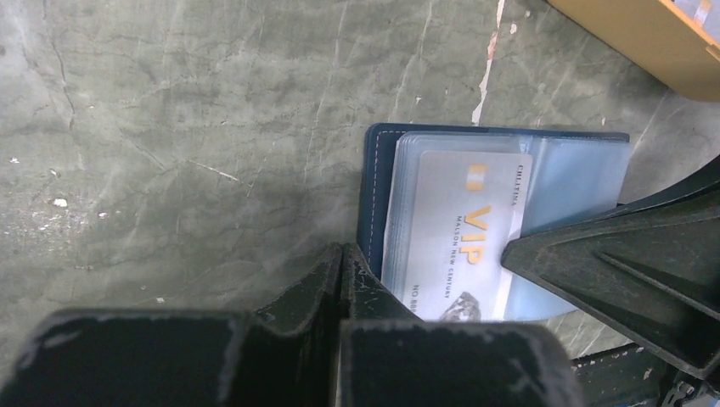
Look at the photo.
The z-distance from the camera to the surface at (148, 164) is 11.5 cm.
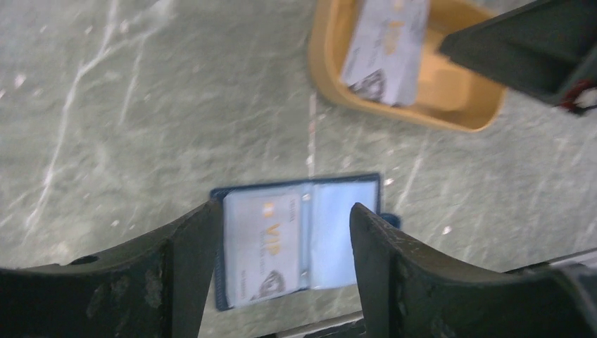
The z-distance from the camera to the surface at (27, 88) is 17.9 cm.
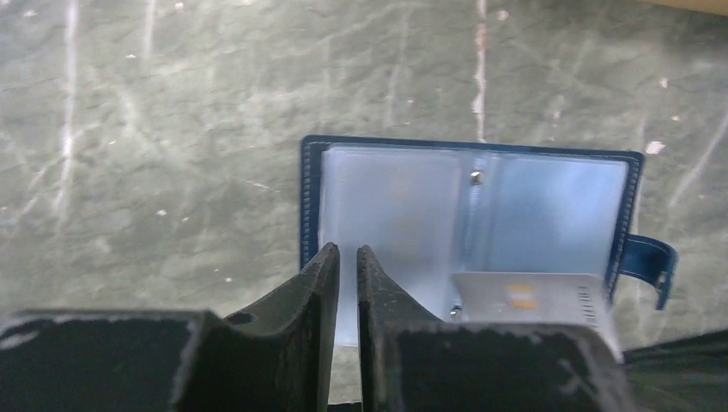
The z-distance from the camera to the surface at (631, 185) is 17.5 cm.
